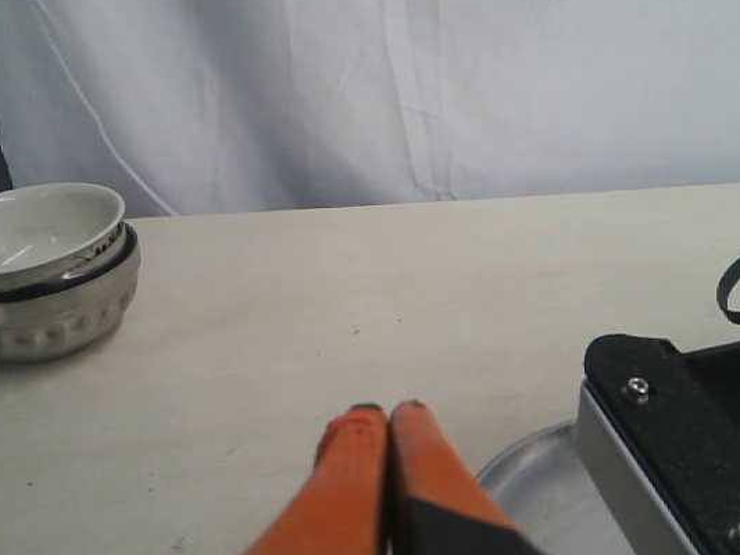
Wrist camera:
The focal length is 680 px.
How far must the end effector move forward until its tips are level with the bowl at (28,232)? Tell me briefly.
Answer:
The bowl at (28,232) is 36.4 centimeters ahead.
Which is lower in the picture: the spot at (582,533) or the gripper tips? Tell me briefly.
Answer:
The spot at (582,533) is lower in the picture.
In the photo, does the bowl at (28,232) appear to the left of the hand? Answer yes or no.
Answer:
Yes.
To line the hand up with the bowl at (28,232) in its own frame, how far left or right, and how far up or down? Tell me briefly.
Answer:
The gripper should go 25.0 centimeters left and 7.4 centimeters down.
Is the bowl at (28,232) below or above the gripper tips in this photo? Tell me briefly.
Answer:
In the photo, the bowl at (28,232) is above the gripper tips.
